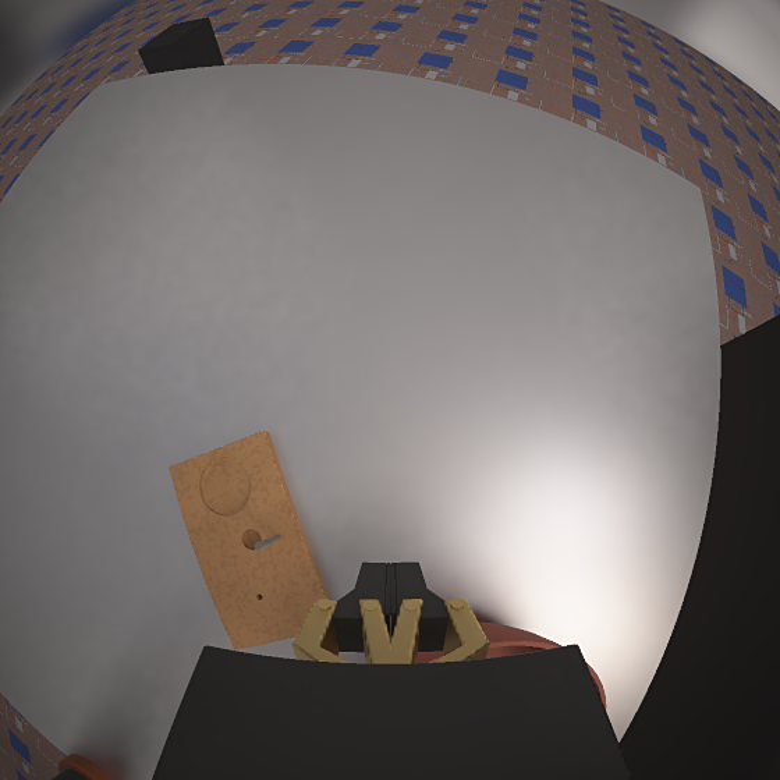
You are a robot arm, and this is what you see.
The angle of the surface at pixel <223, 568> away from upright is 90 deg.
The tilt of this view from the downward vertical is 14 deg.
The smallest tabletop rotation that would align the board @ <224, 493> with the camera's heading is 22 deg.
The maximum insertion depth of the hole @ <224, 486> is 0.4cm.
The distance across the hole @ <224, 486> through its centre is 4.1cm.
